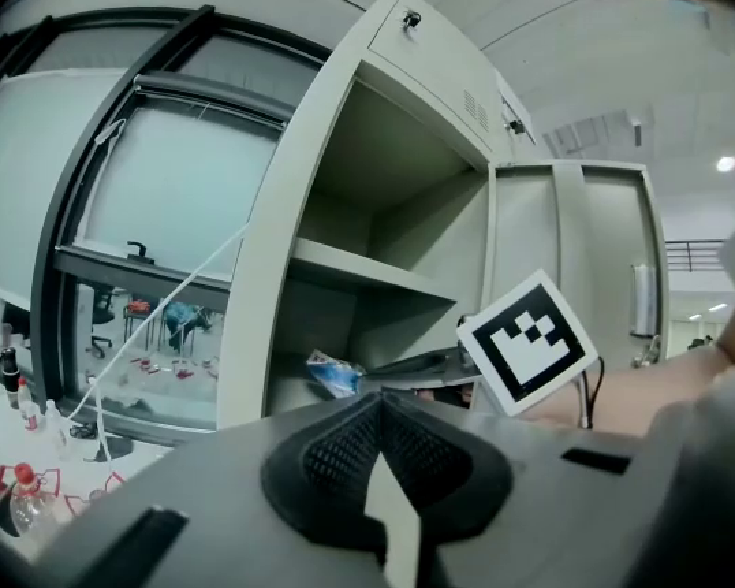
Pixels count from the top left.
### The surface at <316, 194> and the surface at <256, 170>: how much farther off is the second one? (in millimeters) A rough figure will do. Tell me briefly.
Something like 208 millimetres.

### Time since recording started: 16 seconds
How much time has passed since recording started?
16 seconds

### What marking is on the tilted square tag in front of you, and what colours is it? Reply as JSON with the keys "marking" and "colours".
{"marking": "blocky fiducial code", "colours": ["black", "white"]}

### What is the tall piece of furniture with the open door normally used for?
It is normally used for storing things.

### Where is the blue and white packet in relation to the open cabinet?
Inside it, below the shelf

